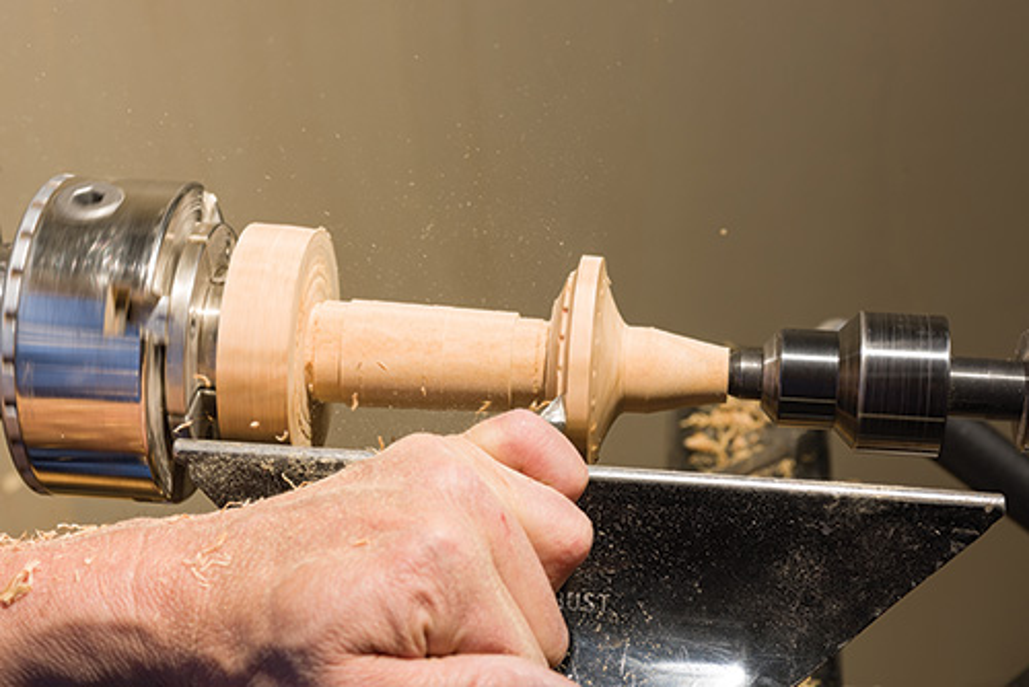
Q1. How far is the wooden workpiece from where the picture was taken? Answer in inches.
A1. 19.1 inches.

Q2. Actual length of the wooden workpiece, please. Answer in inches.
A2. 5.9 inches.

